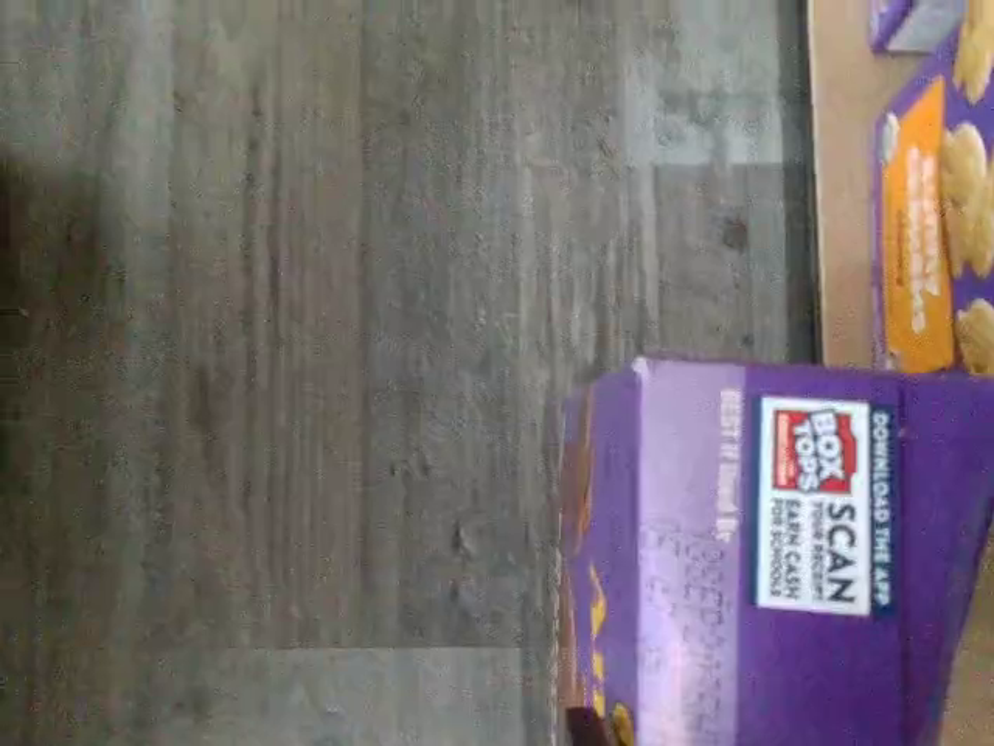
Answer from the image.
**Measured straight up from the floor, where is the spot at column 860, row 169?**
around 0.069 m

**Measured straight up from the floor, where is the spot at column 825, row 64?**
around 0.068 m

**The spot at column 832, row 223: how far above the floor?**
around 0.067 m

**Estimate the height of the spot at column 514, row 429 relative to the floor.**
around 0.000 m

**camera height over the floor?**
around 0.480 m

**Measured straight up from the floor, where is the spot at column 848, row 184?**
around 0.068 m

